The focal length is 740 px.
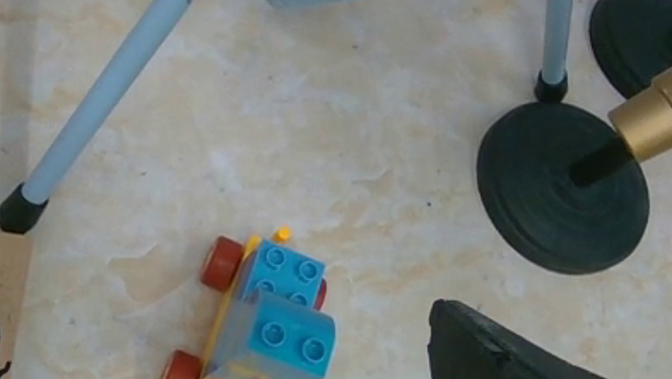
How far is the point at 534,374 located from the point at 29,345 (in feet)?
0.969

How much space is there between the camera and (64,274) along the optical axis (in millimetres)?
358

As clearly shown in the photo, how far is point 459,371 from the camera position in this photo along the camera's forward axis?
0.134 m

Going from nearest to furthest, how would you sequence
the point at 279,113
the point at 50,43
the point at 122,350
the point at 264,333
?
the point at 264,333
the point at 122,350
the point at 50,43
the point at 279,113

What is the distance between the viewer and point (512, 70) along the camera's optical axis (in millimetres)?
517

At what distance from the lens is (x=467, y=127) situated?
48.6 cm

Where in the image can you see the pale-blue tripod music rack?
(158,19)

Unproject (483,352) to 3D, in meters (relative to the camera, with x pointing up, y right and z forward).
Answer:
(-0.027, 0.023, 0.123)

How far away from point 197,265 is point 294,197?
71 millimetres

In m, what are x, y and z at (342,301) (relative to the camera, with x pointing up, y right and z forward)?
(-0.062, 0.002, 0.410)

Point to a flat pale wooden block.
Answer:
(0, 289)

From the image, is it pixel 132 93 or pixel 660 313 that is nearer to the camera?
pixel 132 93

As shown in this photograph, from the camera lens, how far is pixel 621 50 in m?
0.539

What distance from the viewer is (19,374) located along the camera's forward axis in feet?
1.090

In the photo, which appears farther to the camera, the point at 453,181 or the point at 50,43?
the point at 453,181

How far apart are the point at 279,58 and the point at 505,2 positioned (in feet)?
0.584

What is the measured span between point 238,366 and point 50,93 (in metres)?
0.200

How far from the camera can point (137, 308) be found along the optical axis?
0.366 m

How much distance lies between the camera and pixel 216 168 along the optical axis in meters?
0.411
